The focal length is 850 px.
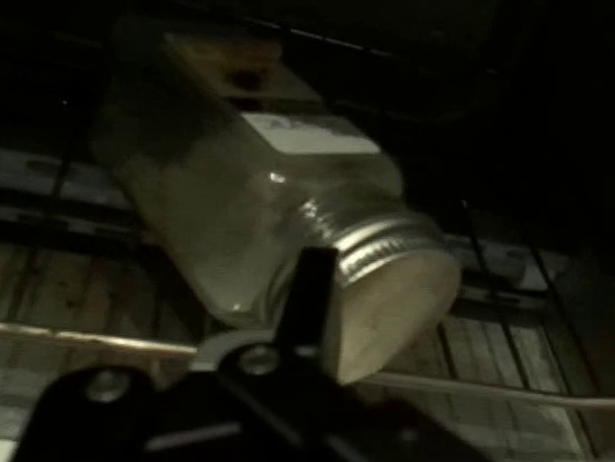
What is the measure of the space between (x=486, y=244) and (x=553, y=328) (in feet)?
0.14

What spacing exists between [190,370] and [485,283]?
18.9cm

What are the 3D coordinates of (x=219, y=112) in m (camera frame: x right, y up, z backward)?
(-0.021, 0.029, -0.209)

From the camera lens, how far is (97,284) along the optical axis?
10.68 inches

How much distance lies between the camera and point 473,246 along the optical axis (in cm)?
30.5

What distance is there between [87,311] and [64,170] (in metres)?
0.05

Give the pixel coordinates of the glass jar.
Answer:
(250, 194)

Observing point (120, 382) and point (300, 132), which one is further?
point (300, 132)

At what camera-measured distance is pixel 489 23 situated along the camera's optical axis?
38.3 centimetres

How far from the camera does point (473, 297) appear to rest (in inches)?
11.43

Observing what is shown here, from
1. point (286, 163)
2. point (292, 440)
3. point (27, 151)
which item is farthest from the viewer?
point (27, 151)

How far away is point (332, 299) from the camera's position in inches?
5.39

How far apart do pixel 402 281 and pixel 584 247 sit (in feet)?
0.45

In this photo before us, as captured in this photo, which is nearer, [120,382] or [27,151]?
[120,382]

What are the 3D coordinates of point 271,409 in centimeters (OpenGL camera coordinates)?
(-0.4, -2.2, -10.6)

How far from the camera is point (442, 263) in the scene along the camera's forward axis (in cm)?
18.8

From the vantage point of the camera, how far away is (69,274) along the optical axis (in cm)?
27.1

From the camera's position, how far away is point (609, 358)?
26.0 centimetres
